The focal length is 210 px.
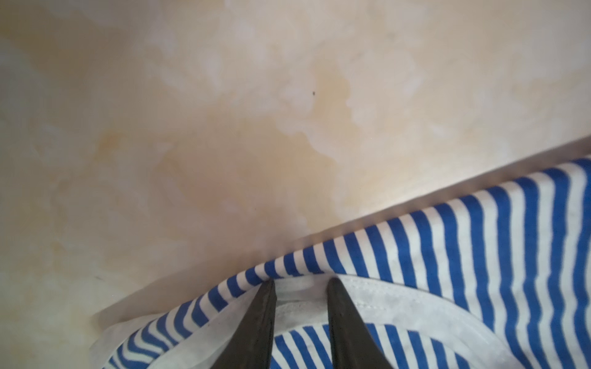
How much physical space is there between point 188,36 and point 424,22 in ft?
0.266

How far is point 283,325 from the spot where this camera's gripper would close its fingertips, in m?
0.015

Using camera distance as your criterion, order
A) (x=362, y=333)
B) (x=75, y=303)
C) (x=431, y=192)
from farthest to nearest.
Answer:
(x=75, y=303), (x=431, y=192), (x=362, y=333)

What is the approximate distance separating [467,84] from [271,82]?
69 mm

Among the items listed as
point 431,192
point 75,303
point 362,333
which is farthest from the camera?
point 75,303

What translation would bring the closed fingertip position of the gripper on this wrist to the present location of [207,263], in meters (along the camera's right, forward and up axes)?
(-0.043, 0.006, 0.012)

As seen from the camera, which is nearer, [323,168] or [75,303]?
[323,168]

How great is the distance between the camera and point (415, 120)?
0.251 feet

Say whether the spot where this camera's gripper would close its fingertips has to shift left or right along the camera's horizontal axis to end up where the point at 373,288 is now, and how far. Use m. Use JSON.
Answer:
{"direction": "right", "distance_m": 0.034}

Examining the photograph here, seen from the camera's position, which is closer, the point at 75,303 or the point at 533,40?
the point at 533,40

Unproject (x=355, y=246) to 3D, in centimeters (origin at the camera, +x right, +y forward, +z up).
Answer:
(2.4, 8.7, -2.7)

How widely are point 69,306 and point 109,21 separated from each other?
0.138 metres

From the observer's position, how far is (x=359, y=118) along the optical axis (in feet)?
0.255

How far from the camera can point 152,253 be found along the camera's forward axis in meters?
0.101

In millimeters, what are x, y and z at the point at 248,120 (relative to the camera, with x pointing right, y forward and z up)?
(-19, 81, 21)

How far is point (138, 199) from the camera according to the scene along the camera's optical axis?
0.093 meters

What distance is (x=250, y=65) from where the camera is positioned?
0.247ft

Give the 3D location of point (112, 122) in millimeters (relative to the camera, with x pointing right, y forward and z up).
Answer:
(-76, 84, 21)

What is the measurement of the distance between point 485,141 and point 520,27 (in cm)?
3.5

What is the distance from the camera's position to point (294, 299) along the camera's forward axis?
0.094 m

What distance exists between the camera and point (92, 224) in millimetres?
98

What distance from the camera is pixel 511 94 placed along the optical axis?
0.072m

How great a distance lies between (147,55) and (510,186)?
14.3cm

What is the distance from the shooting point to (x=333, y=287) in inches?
3.38

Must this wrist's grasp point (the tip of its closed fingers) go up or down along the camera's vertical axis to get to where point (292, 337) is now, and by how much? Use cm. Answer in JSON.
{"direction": "down", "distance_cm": 2.1}

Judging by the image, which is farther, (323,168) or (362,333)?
(323,168)

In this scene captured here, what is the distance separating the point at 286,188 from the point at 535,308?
11.7 centimetres
